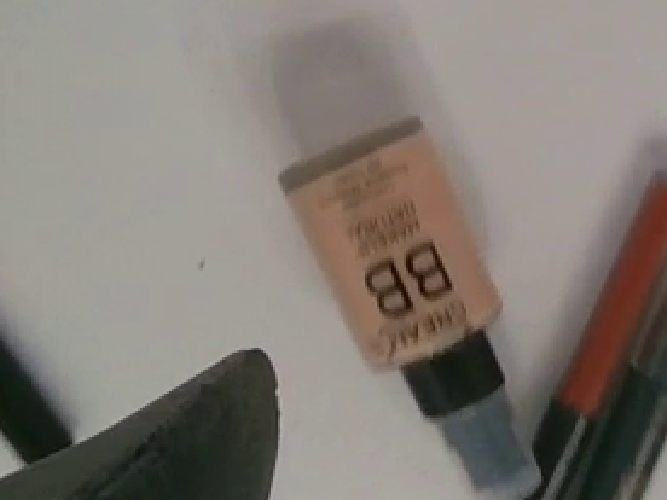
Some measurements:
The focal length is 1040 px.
Q1. Depth reading at the BB tube located at (395, 262)?
A1. Roughly 0.238 m from the viewpoint.

Q2. Guess how far the spot at (402, 327) is from the lens.
A2. Roughly 0.241 m.

Q3. Quick sanity check: the spot at (269, 274) more than 0.2 m out from the camera? (yes/no)
A3. Yes.

Q4. Looking at this photo, what's the depth of the spot at (634, 489)?
A4. Depth: 0.259 m.

